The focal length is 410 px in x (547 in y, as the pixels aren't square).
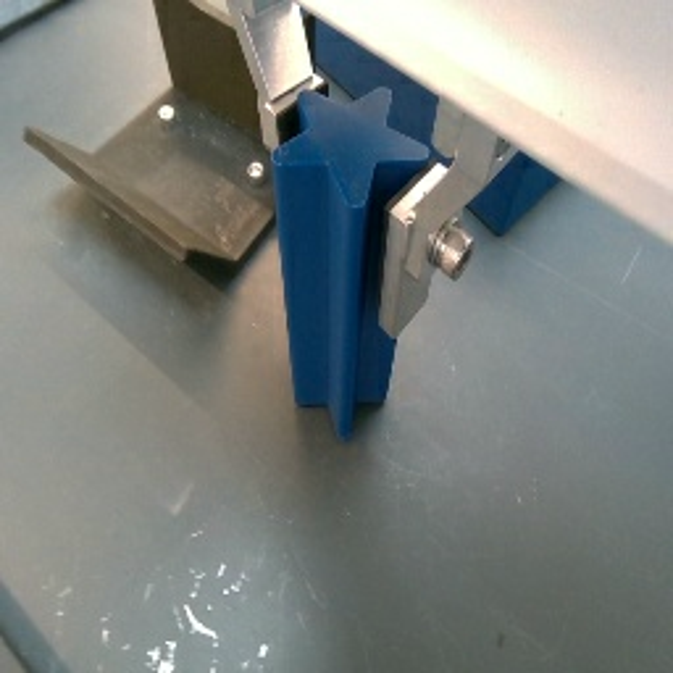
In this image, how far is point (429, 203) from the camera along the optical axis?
0.340ft

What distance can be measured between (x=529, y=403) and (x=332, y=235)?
126 millimetres

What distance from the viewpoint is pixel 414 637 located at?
15.2 centimetres

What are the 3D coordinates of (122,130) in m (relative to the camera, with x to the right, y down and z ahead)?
(-0.135, -0.101, 0.265)

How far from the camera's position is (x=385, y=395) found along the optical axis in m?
0.19

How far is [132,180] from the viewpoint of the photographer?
0.805 ft

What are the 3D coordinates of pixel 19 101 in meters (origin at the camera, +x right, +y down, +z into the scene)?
(-0.219, -0.125, 0.288)

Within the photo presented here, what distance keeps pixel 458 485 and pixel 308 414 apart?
0.07 metres

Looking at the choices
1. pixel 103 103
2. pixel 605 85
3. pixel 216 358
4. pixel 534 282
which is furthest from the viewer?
pixel 103 103

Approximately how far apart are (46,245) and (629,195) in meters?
0.27

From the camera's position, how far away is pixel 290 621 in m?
0.15

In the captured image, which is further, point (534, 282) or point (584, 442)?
point (534, 282)

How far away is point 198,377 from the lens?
19.7 cm

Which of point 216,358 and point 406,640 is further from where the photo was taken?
point 216,358

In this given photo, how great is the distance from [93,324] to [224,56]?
0.14 m

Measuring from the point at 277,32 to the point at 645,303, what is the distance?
218 millimetres

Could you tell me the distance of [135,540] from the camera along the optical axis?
165 mm

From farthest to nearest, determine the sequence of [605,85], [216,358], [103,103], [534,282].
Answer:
[103,103]
[534,282]
[216,358]
[605,85]

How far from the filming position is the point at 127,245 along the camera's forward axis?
0.23 metres

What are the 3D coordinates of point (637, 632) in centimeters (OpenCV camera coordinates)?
(11.7, 8.4, 15.4)

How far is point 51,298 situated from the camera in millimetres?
216

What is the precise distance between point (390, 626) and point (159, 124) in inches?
10.10

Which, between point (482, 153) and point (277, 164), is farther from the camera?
point (277, 164)
